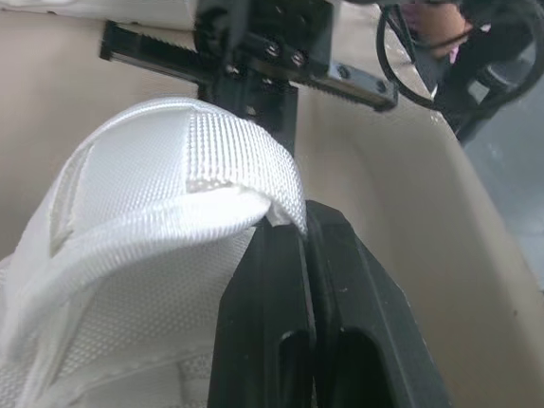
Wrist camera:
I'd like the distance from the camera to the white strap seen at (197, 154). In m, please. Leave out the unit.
0.071
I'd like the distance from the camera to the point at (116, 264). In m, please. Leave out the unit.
0.066
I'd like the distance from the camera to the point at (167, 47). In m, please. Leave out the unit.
0.145
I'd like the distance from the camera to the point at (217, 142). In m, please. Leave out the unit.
0.075
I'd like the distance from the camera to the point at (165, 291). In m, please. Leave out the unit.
0.086
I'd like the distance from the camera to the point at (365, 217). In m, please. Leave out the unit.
0.235
